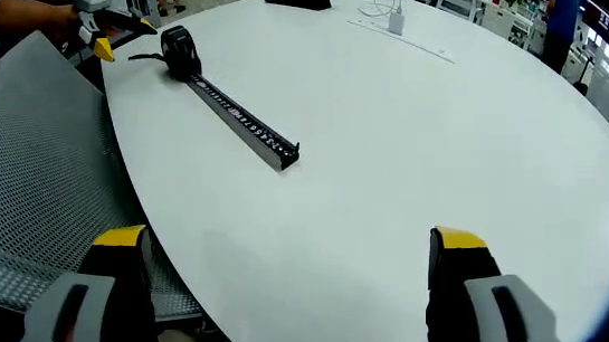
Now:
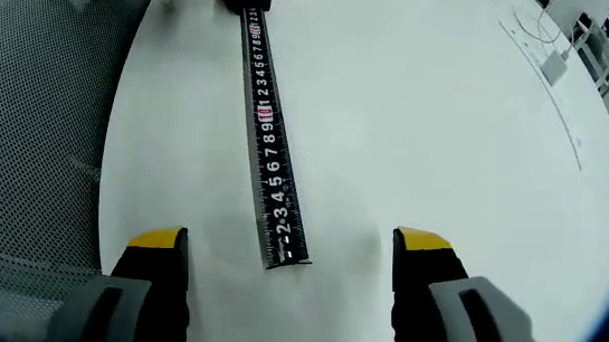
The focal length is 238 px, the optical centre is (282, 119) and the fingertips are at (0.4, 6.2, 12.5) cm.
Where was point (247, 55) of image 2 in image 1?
[213, 103]
